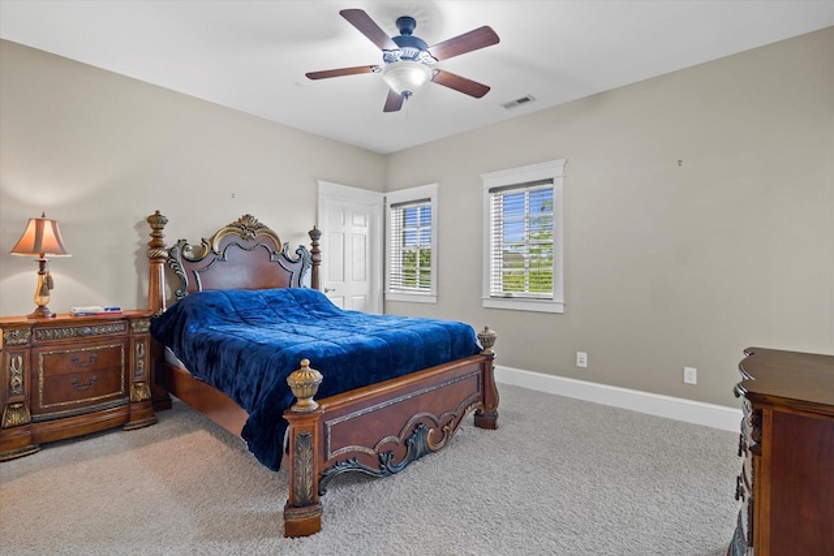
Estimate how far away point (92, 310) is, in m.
2.958
